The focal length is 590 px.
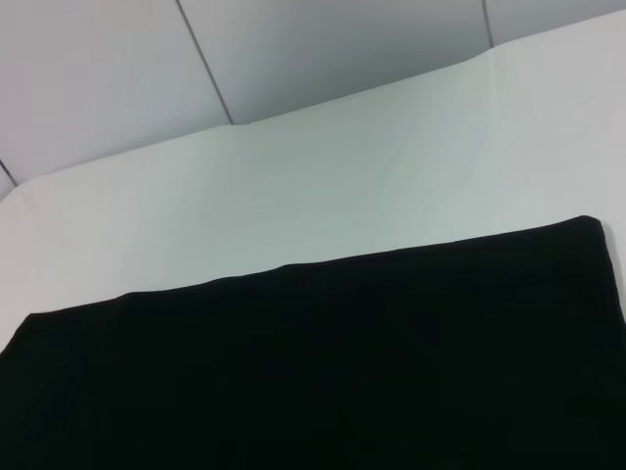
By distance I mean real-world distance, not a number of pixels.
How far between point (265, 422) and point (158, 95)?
2.067 feet

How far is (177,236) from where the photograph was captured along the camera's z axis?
652 mm

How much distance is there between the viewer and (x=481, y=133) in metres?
0.607

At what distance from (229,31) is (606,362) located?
2.167ft

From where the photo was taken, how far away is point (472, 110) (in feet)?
2.157

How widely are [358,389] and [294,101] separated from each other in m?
0.576

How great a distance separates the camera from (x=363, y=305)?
0.447 metres

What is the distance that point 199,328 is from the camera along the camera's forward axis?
0.496 m

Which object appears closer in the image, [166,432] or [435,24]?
[166,432]

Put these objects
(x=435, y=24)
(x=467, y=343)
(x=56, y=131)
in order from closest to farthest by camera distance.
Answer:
(x=467, y=343) < (x=435, y=24) < (x=56, y=131)

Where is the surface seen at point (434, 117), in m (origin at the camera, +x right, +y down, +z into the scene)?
(0.132, -0.137, 0.678)

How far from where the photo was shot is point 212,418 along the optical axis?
40.5cm

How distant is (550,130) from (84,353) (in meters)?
0.472

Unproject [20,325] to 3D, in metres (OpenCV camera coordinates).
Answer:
(-0.303, 0.090, 0.608)

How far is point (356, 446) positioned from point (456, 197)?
26.0 cm

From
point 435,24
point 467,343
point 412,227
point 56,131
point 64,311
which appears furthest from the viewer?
point 56,131

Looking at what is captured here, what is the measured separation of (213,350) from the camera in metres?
0.465

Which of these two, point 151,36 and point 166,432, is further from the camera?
point 151,36

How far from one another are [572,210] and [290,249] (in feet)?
0.791

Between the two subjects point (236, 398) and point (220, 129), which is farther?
point (220, 129)

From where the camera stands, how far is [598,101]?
22.80 inches

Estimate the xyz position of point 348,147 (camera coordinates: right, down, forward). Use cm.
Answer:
(3.5, -10.5, 69.0)

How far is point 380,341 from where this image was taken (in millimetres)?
410
